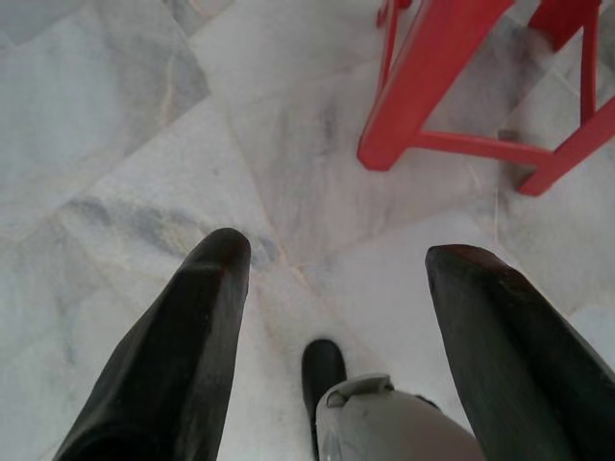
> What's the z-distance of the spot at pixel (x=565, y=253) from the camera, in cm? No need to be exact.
I'd estimate 66 cm.
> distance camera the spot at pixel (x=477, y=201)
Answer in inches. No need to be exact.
Approximately 27 in.
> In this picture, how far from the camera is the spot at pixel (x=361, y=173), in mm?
Estimated at 684 mm.
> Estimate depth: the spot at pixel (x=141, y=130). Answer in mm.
Around 710 mm.
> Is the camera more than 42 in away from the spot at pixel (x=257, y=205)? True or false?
false
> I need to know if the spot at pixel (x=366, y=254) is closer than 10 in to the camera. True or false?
false
